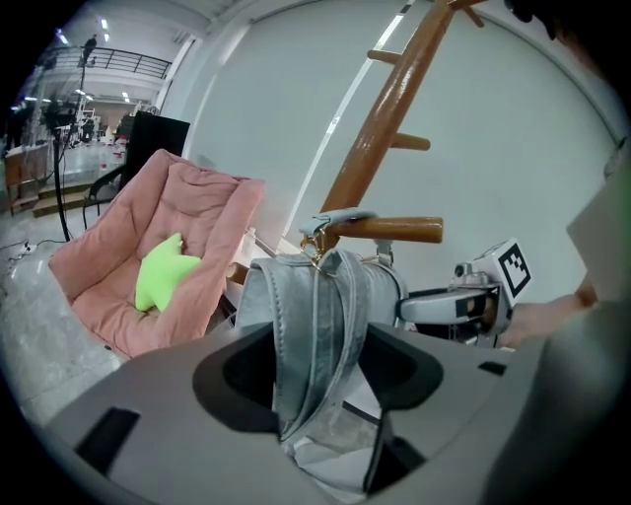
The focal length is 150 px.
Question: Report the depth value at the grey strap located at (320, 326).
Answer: 2.9 in

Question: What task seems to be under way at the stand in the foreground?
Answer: handling a hanging bag

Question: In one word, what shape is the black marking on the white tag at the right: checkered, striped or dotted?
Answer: checkered

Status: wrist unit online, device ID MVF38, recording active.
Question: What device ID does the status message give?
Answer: MVF38

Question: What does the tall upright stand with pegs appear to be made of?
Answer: wood

